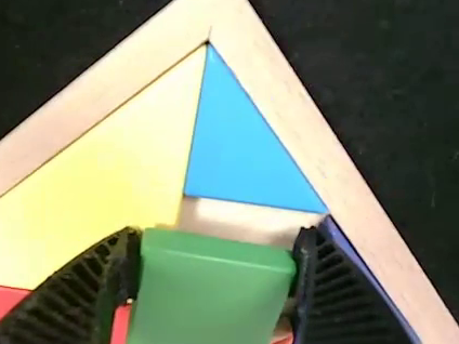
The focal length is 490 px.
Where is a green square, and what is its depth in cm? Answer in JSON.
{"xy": [209, 302], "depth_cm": 12.4}
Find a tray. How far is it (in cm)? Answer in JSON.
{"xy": [272, 47], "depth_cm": 11.0}
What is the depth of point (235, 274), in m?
0.120
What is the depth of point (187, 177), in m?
0.124
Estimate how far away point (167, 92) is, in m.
0.114
